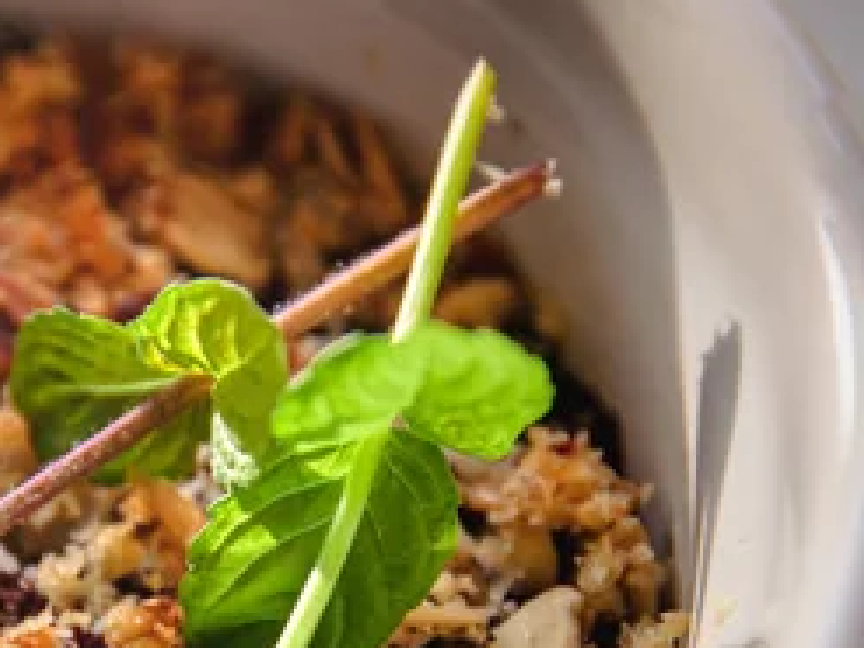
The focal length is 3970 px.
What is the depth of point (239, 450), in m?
0.197
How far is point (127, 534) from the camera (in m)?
0.209
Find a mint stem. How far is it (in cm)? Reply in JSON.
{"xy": [365, 450], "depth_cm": 19.2}
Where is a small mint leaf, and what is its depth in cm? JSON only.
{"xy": [288, 551], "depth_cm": 19.4}
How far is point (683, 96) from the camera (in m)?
0.201
